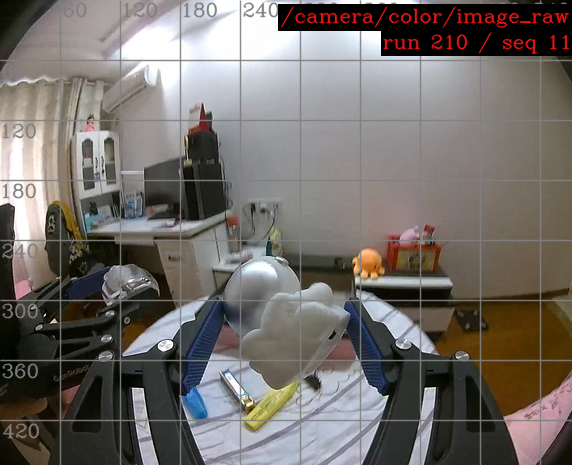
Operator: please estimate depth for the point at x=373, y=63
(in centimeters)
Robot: Roughly 109.7 centimetres from the viewpoint.
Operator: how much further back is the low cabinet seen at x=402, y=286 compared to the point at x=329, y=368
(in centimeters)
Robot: Estimated 77.5 centimetres.
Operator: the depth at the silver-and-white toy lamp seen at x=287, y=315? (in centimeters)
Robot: About 8.8 centimetres.
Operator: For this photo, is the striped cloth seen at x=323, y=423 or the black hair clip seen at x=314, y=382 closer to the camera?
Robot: Should be the striped cloth.
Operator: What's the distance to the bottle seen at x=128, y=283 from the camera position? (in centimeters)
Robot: 14.4 centimetres, roughly.
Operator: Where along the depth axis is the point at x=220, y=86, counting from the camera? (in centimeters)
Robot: The point at x=220, y=86 sits about 141.0 centimetres away.
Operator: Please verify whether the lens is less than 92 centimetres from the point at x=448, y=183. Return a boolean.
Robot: False
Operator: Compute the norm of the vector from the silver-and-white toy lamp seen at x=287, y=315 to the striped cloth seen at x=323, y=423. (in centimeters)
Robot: Close to 23.2 centimetres.
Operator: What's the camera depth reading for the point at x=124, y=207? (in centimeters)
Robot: Roughly 198.1 centimetres from the viewpoint.
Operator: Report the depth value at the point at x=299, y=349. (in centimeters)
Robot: The depth is 8.1 centimetres.
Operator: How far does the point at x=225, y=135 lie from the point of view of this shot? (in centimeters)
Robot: Depth: 151.2 centimetres.
